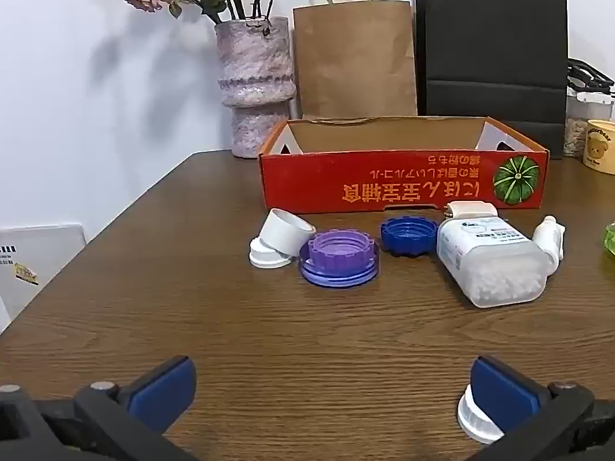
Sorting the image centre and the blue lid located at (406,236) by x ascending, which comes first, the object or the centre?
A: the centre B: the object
A
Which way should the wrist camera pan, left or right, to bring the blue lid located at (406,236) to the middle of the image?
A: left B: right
B
